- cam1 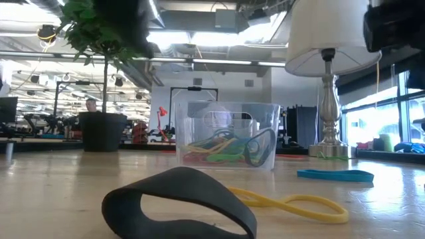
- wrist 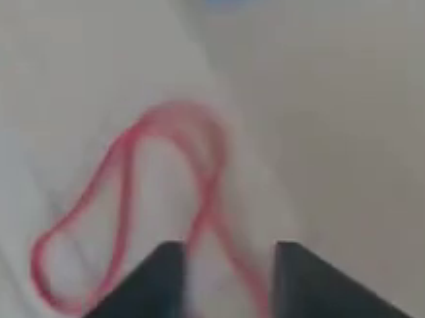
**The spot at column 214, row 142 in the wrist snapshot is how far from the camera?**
18.0 cm

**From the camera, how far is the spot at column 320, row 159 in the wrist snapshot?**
17.1 cm

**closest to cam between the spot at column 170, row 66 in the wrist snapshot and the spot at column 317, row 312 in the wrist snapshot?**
the spot at column 317, row 312 in the wrist snapshot

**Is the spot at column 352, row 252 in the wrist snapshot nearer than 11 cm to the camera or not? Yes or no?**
no

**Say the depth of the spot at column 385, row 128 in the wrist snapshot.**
16.6 cm

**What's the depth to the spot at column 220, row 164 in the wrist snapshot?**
18.0 cm

